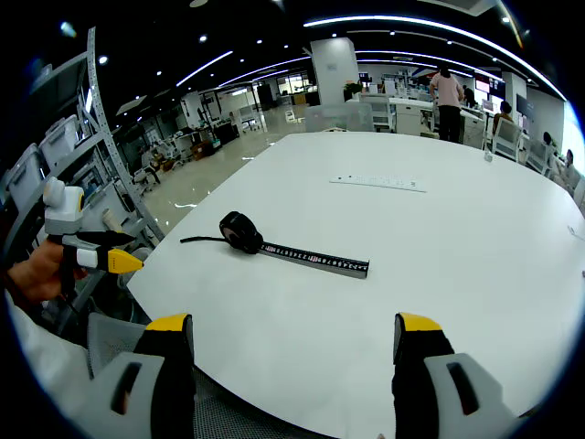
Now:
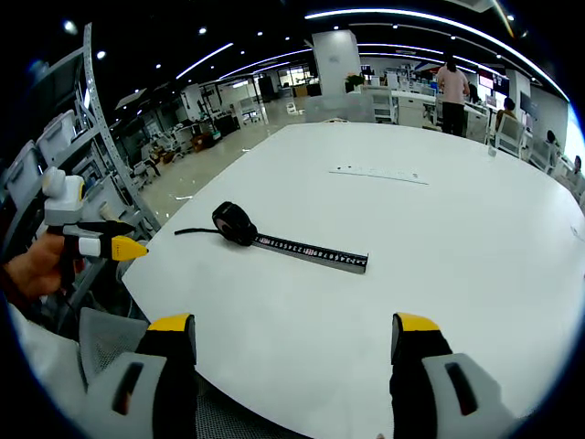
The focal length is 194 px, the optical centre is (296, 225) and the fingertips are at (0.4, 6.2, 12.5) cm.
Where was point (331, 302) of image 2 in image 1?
[334, 305]
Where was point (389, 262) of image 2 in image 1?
[389, 267]
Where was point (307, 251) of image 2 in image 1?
[312, 258]
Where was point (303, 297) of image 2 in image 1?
[307, 301]
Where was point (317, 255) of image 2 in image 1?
[321, 262]
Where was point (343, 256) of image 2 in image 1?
[345, 262]
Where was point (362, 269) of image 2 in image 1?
[363, 274]
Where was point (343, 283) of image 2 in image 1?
[345, 288]
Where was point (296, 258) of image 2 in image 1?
[301, 265]
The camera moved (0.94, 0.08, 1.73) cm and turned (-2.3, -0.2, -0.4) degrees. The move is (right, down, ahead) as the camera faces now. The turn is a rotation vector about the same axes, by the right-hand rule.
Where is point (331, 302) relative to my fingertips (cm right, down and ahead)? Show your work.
Match in image 1: (334, 305)
Lens distortion: small
With the camera's turn undone = (334, 305) rotated by (2.3, 0.2, 0.4) degrees = (334, 296)
Shift in y = 296 - 302 = -6 px, too small to triangulate
Depth ≈ 27.1 cm
Right of the camera ≈ 5.2 cm
Down from the camera ≈ 11.5 cm
From the fingertips = (right, down, depth) - fingertips = (5.2, 11.5, 27.1) - (0.4, 6.2, 12.5) = (4.8, 5.3, 14.6) cm
Between the fingers? no
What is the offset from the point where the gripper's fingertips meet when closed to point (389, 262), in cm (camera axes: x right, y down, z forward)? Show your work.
Match in image 1: (389, 267)
Lens distortion: small
With the camera's turn undone = (389, 267) rotated by (2.3, 0.2, 0.4) degrees = (389, 260)
Shift in y = 260 - 262 = -2 px, too small to triangulate
Depth ≈ 29.7 cm
Right of the camera ≈ 15.8 cm
Down from the camera ≈ 6.4 cm
From the fingertips = (right, down, depth) - fingertips = (15.8, 6.4, 29.7) - (0.4, 6.2, 12.5) = (15.4, 0.2, 17.2) cm
Between the fingers? no
